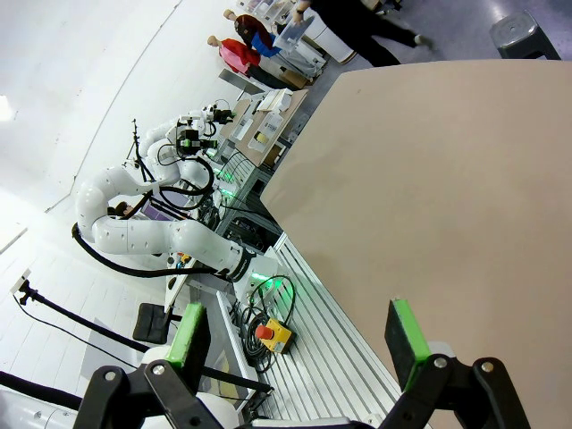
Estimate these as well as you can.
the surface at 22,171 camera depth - 403.0 centimetres
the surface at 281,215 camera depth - 100.3 centimetres
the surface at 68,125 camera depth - 417.2 centimetres
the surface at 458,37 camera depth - 208.8 centimetres
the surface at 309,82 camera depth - 487.6 centimetres
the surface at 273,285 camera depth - 109.1 centimetres
